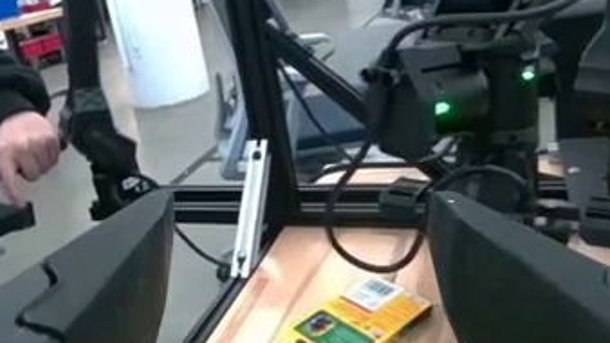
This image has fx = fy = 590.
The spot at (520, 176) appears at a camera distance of 44.6 cm.
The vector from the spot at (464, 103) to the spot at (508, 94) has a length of 4.3 cm.
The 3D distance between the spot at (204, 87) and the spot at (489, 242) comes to 448.8 cm.
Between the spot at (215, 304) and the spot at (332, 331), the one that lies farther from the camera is the spot at (215, 304).
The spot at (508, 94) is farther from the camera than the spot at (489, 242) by 34.1 cm.
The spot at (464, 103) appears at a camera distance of 40.7 cm.
